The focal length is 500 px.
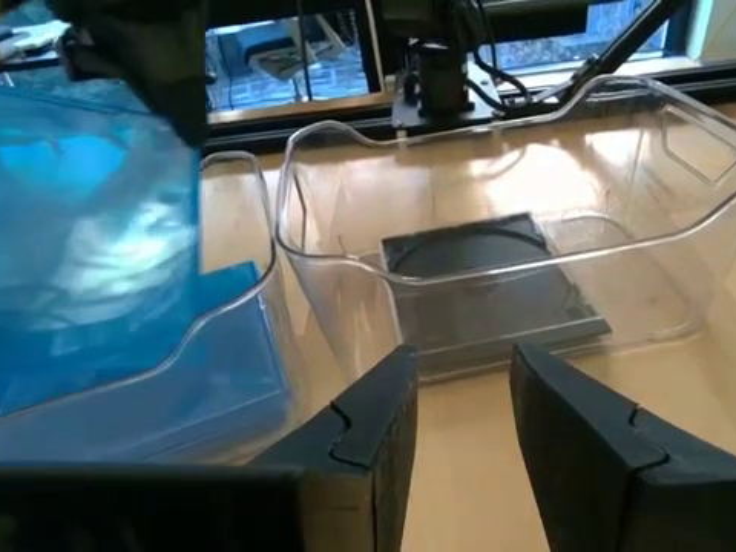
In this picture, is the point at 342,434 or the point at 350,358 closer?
the point at 342,434

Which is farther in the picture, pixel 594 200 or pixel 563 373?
pixel 594 200

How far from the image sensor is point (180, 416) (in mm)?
271

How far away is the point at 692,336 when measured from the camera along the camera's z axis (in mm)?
288

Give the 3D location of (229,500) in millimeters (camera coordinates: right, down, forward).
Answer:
(-10, 16, 36)

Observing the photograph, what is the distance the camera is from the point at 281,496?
0.116ft

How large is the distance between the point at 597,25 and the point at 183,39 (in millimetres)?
764

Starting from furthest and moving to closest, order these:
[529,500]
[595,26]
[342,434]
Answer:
[595,26] → [529,500] → [342,434]

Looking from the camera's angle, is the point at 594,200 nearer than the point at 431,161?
Yes

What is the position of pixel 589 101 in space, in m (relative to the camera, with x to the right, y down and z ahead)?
(0.253, -0.199, 0.548)

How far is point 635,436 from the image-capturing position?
6.2cm

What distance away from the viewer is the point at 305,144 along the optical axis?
0.61 metres

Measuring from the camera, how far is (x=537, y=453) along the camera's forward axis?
0.09 m

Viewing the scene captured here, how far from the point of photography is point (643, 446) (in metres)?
0.06

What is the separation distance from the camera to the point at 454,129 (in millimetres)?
565

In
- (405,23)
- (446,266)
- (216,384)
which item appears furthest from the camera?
(405,23)

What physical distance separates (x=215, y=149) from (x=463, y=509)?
533mm

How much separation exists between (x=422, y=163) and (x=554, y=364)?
0.47 m

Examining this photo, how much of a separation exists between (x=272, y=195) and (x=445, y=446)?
0.35 metres

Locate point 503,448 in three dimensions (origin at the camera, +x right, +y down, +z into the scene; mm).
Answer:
(71, 90, 251)

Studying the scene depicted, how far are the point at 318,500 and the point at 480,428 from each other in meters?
0.24

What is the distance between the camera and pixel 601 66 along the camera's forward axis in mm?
521
